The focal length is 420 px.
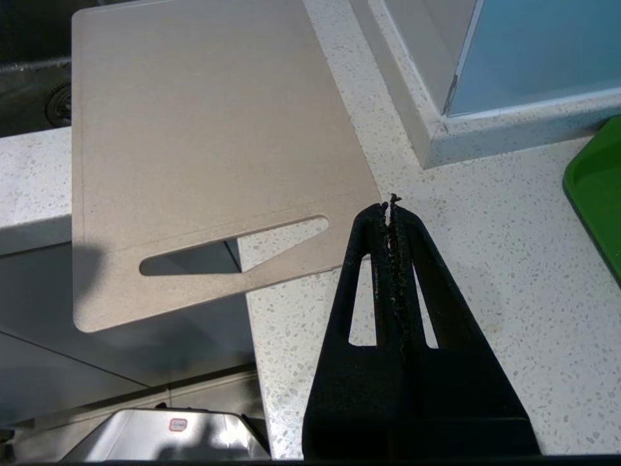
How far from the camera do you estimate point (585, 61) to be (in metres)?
0.304

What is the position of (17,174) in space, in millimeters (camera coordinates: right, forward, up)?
(-256, 388, 52)

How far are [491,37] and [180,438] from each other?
0.917 meters

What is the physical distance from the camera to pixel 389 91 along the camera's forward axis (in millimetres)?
399

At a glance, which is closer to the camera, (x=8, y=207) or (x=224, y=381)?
(x=8, y=207)

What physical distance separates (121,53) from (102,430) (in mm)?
765

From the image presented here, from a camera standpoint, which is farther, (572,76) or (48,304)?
(48,304)

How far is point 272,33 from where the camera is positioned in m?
0.454

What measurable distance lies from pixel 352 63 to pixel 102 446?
2.852 feet

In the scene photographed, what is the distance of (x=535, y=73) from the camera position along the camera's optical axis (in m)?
0.304

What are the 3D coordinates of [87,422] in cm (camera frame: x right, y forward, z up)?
(-61.2, 119.3, -52.4)

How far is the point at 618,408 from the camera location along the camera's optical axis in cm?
26.0

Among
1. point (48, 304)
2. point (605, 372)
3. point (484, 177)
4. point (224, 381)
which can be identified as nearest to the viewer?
point (605, 372)

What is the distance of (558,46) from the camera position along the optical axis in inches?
11.21

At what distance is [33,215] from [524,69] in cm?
41.1

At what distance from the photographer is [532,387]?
10.63 inches

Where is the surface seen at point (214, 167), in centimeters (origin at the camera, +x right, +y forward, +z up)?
(-8.3, 37.4, 5.7)

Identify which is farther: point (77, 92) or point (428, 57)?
point (77, 92)

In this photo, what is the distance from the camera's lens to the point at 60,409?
41.75 inches

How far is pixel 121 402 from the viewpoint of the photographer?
1.172 metres

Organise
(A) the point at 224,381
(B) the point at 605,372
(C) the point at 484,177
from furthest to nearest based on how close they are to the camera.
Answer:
1. (A) the point at 224,381
2. (C) the point at 484,177
3. (B) the point at 605,372

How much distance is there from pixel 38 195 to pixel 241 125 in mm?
183

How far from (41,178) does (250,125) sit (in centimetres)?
18.8
